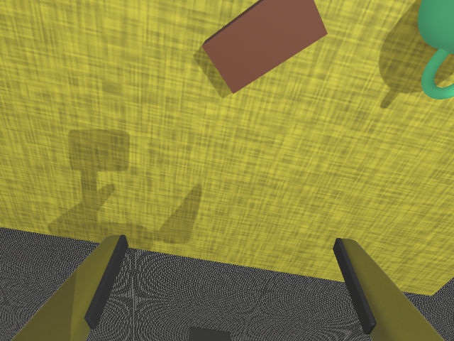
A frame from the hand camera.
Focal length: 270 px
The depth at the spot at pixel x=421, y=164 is 33.9 cm.
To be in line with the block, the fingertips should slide 2.8 cm to the right.
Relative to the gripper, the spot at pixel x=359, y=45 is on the right.
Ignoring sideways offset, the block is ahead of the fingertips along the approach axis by 18.4 cm.
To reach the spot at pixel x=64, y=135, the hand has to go left.
